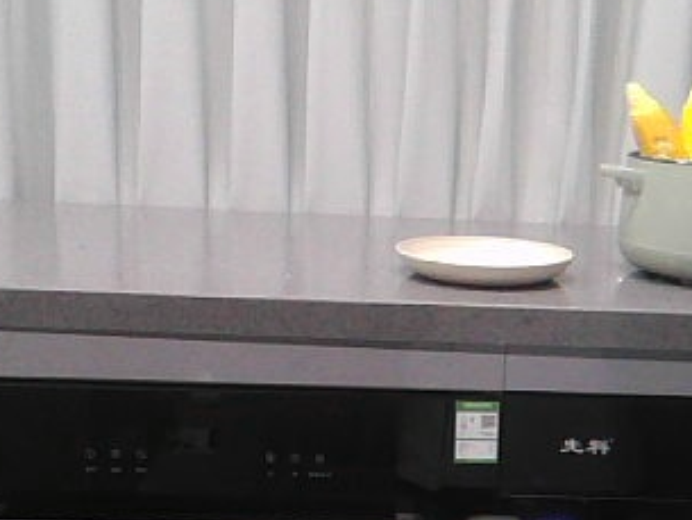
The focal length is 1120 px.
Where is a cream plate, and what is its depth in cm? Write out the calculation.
Pixel: (457, 260)
Edge pixels: (404, 261), (570, 261)
Size in the image = 570 - 404 = 166 px
Real size ≈ 17.2 cm
Distance = focal length · real size / size in the image = 1120 · 17.2 / 166 = 116.0 cm
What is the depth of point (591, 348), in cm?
108.3
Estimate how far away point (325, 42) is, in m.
1.594
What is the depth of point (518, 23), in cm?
161.8
